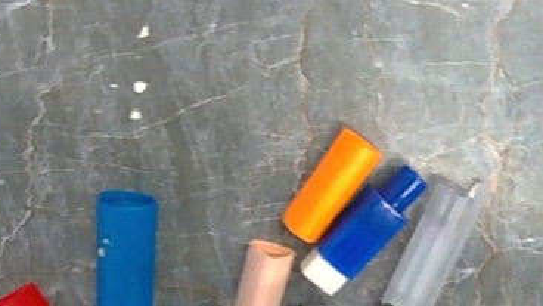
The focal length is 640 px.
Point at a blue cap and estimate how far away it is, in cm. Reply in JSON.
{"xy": [124, 206], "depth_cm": 16.0}
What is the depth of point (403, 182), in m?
0.170
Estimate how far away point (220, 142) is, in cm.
17.0
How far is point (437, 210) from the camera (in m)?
0.174
